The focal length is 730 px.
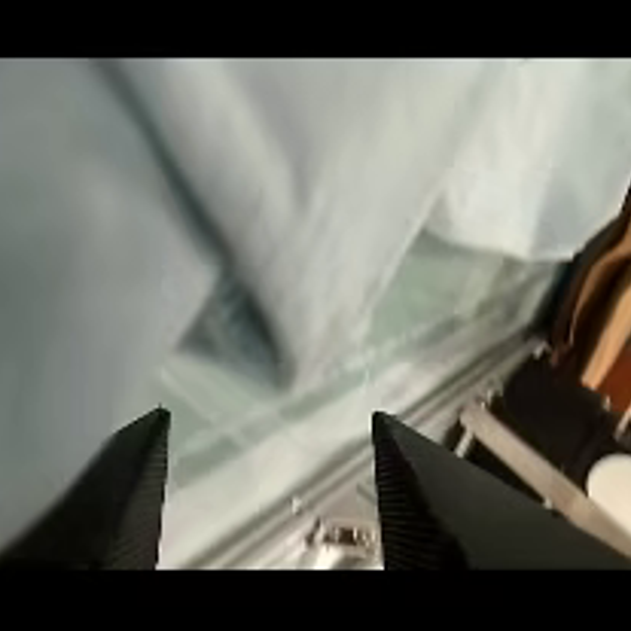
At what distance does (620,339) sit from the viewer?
696mm

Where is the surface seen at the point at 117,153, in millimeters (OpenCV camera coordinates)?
(-44, -36, 162)

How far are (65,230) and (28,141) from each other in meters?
0.02

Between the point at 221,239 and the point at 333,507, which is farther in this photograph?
the point at 333,507

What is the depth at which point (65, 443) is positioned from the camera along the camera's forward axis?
0.19 metres

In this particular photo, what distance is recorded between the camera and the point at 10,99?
0.442 feet

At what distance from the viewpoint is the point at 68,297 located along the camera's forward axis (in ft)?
0.56

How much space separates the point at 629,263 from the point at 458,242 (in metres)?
0.31

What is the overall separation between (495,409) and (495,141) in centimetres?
29.4

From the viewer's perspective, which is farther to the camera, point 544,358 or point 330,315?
point 544,358

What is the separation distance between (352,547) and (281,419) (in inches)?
4.39

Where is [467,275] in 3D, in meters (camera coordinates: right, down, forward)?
(0.086, -0.022, 0.420)

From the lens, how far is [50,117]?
0.14 metres

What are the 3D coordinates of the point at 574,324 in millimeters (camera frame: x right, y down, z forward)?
(228, 8, 655)

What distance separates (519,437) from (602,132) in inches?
9.58

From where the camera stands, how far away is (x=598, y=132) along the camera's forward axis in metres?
0.46

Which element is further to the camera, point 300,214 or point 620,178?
point 620,178

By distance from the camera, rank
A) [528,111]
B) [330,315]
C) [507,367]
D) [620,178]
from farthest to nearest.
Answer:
1. [507,367]
2. [620,178]
3. [528,111]
4. [330,315]

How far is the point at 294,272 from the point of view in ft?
0.83

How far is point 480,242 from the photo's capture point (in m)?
0.41

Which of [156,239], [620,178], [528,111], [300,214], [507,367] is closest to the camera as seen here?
[156,239]

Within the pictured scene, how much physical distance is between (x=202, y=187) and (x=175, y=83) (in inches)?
1.23

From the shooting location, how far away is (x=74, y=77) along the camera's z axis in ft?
0.47
